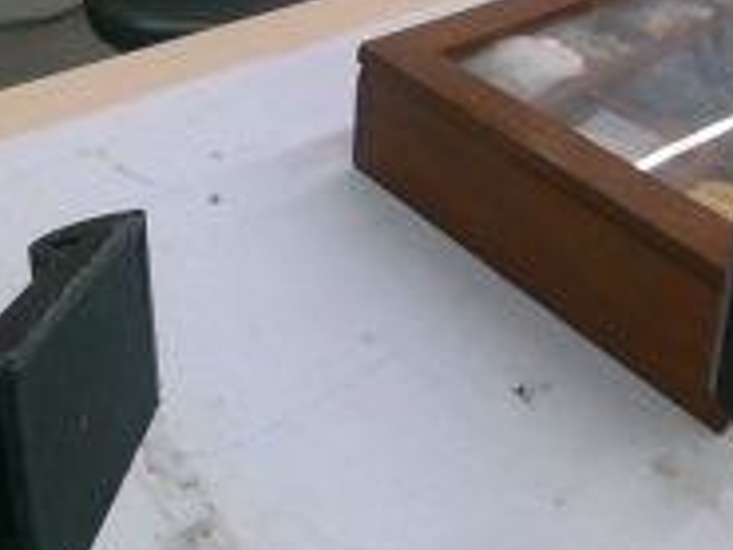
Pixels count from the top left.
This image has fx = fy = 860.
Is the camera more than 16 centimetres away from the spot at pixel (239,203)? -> Yes
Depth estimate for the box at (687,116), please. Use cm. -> 34 centimetres
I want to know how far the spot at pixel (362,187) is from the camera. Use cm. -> 38 centimetres
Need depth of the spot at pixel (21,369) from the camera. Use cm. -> 7 centimetres
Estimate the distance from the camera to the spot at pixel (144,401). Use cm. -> 10 centimetres
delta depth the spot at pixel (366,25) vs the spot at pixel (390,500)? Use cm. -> 26 centimetres
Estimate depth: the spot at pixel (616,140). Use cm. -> 33 centimetres
